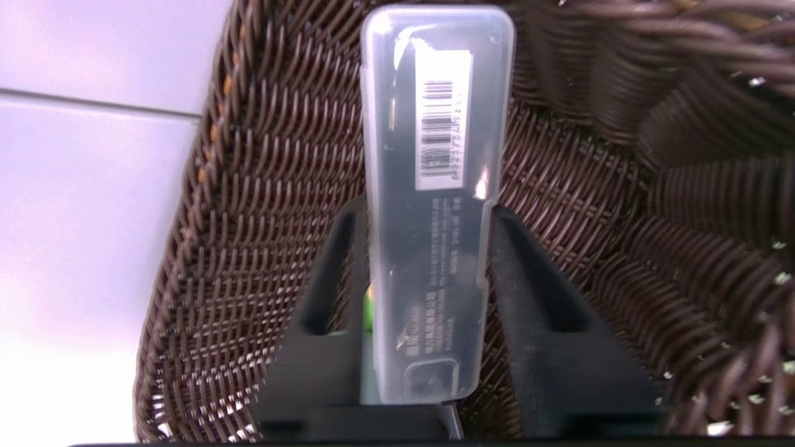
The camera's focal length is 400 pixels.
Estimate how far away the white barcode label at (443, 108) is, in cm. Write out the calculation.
True span: about 4.1 cm
Edge pixels: (443, 51), (443, 189)
Span in pixels = 189 - 51 = 138 px
Depth = focal length * true span / span in pixels = 400 * 4.1 / 138 = 11.9 cm
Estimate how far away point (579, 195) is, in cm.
17.9
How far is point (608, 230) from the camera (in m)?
0.174
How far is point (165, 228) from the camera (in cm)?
19.1
